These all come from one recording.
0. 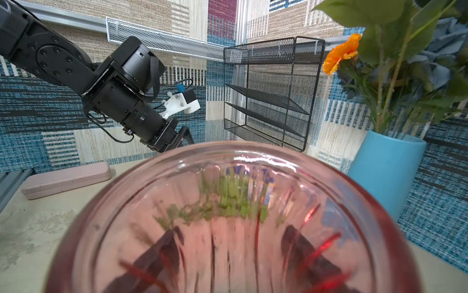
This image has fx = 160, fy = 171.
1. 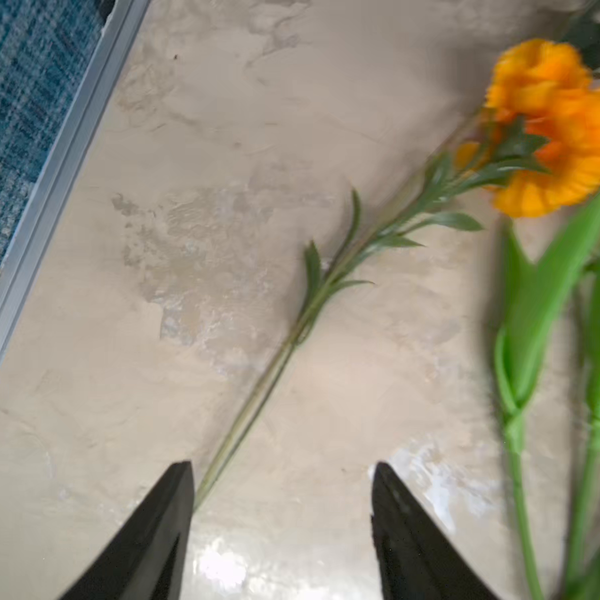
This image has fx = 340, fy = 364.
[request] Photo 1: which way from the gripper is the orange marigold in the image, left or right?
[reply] right
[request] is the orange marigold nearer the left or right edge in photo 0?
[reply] right
